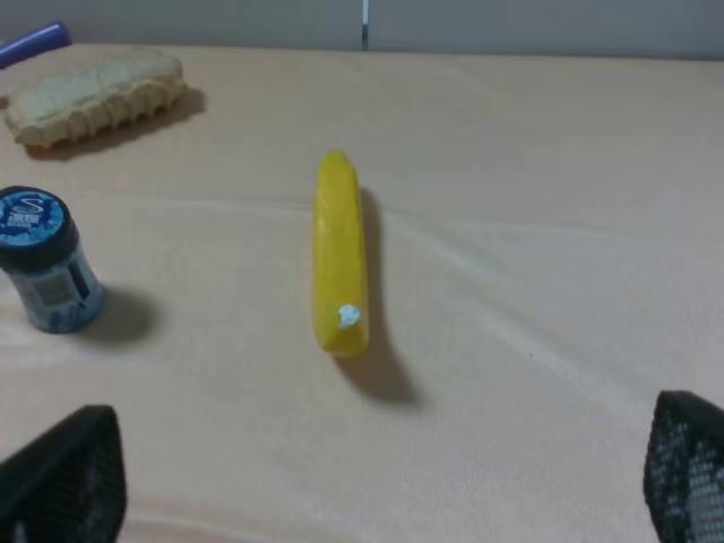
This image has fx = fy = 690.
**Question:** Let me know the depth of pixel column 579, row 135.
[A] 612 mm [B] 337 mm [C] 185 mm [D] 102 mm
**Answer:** A

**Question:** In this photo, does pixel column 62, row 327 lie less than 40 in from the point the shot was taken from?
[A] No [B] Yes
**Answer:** B

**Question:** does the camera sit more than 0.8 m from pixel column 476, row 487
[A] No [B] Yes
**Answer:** A

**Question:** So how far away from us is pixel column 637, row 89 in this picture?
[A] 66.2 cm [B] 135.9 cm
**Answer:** A

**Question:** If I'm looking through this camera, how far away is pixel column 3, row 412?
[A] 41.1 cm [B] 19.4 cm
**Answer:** A

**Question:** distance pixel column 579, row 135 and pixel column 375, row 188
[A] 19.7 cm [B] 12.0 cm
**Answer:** A

